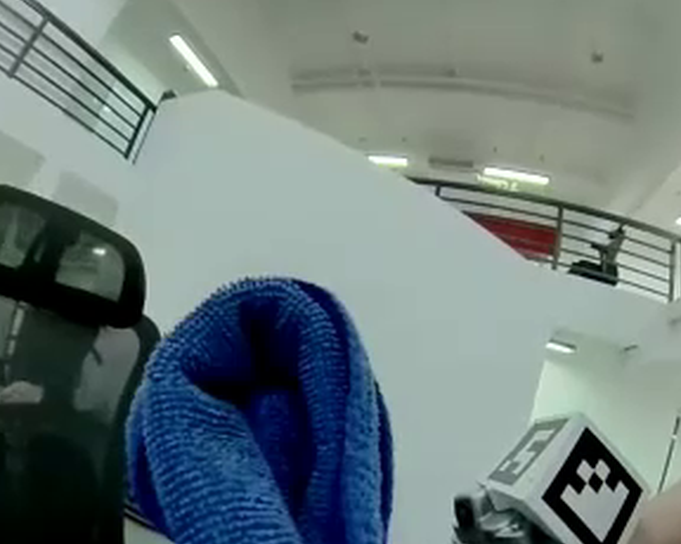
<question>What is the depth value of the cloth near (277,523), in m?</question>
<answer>0.05</answer>
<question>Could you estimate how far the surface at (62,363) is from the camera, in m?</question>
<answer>0.49</answer>
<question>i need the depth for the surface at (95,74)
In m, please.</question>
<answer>3.11</answer>
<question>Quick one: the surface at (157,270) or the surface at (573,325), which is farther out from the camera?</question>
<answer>surface at (573,325)</answer>
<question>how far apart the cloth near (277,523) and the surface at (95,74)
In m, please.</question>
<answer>4.44</answer>
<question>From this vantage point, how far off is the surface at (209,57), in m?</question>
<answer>4.54</answer>
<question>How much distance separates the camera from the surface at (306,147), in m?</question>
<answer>2.91</answer>
